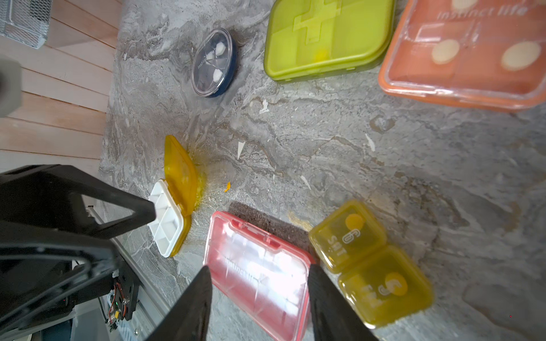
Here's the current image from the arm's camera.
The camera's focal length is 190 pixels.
How far is it, along the gripper's heading, from the fingertips to the lime-olive pillbox near <324, 38>? Reply in plain English.
Still 10.3 cm.

up/down in my cam frame to face the lime-olive pillbox near <324, 38>
Reply in plain English.
Up.

would 8.4 cm of forward travel leave the gripper short of the yellow pillbox near <180, 174>
Answer yes or no.
Yes

How far ahead of the fingertips is the orange pillbox near <464, 52>, measured along the gripper's pointing direction? Reply in plain English.
5.0 cm from the fingertips.

From the wrist cam's point of view, where is the orange pillbox near <464, 52> relative to the gripper's aim, horizontally and vertically? Reply in plain English.
Adjust 10.3 cm to the right and 9.3 cm up.

Would lining up on the lime-olive pillbox near <324, 38> mean heading right? Answer yes or no.
Yes

Compared with the jaws, is the yellow pillbox near <180, 174> on the left or the right? Reply in plain English.
That's left.

How far left/right must the TCP travel to sit in line with the small olive pillbox near <369, 265>? Reply in plain English.
Around 6.1 cm to the right.

